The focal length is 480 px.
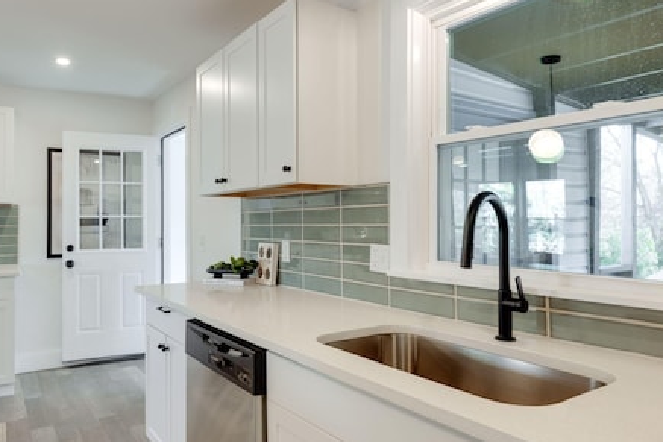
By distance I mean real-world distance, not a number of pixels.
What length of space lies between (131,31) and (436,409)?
2835 mm

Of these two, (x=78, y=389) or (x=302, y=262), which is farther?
(x=78, y=389)

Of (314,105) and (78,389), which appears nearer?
(314,105)

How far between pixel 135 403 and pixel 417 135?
2683 mm

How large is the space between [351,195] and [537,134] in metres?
0.82

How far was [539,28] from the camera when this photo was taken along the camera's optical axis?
166cm

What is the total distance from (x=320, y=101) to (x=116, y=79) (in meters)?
2.51

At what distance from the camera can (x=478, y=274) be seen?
1732 millimetres

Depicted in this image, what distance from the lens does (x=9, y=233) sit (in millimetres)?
3840

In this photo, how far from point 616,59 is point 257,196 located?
1876 mm

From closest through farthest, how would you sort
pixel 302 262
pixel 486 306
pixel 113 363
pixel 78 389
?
1. pixel 486 306
2. pixel 302 262
3. pixel 78 389
4. pixel 113 363

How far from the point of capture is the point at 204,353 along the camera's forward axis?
1787 millimetres

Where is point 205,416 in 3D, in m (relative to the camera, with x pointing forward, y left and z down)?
(1.79, 0.49, 0.75)

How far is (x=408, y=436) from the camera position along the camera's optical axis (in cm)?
102

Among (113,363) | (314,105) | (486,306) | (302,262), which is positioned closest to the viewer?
(486,306)

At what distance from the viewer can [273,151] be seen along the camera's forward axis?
213cm

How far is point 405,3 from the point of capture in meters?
1.92

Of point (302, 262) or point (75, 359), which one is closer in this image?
point (302, 262)

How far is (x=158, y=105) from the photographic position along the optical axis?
4445mm

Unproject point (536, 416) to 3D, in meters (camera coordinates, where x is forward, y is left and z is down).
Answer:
(0.88, -0.36, 0.35)

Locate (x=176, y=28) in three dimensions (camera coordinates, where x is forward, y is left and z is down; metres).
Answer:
(2.86, 0.93, -1.15)

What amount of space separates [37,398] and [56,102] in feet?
8.09

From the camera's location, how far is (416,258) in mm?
1893
